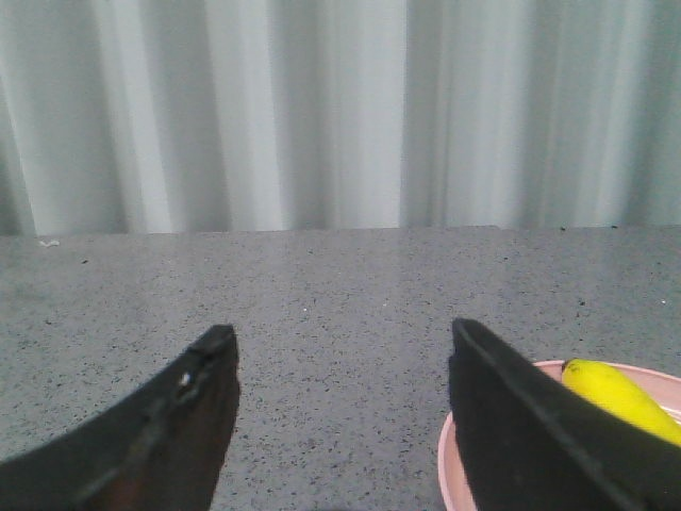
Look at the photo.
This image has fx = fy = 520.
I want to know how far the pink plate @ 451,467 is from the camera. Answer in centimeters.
approx. 28.2cm
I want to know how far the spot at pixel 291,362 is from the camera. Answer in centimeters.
approx. 40.2cm
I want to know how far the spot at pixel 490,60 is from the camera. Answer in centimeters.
approx. 61.6cm
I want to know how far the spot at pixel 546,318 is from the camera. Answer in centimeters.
approx. 46.3cm
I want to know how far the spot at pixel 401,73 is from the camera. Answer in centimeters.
approx. 62.4cm
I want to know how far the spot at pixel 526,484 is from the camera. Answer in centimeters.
approx. 7.5cm
